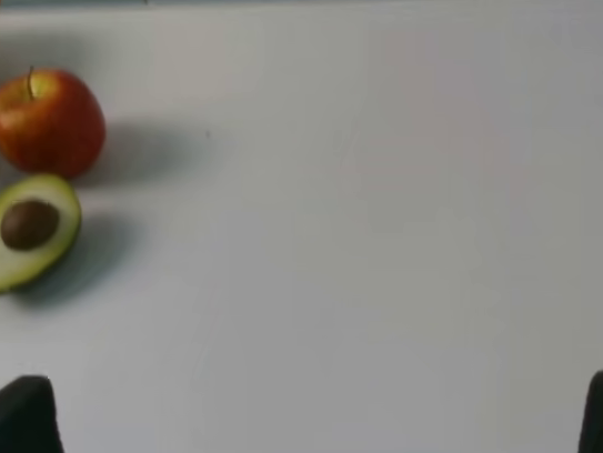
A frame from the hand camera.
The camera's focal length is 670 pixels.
What is the true 3D distance from the spot at pixel <489, 66> to the spot at pixel <485, 39>? -> 0.037 meters
Please report the distance between the lens and the spot at pixel <489, 66>. -> 0.561 meters
distance camera the spot at pixel <38, 161> -> 0.478 meters
Which is further into the scene, the spot at pixel <482, 209> or the spot at pixel <602, 365>? -> the spot at pixel <482, 209>
If I'm looking through this camera, how far away is the spot at pixel <68, 23>? -> 0.650 meters
Estimate the true distance between the spot at pixel <68, 23> and the spot at pixel <480, 164>. -> 0.418 meters
How far from the camera would you say the spot at pixel <485, 39> is? -> 0.584 meters
In the actual world, the spot at pixel <602, 365> is how far from the spot at pixel <38, 161>? -> 0.390 meters
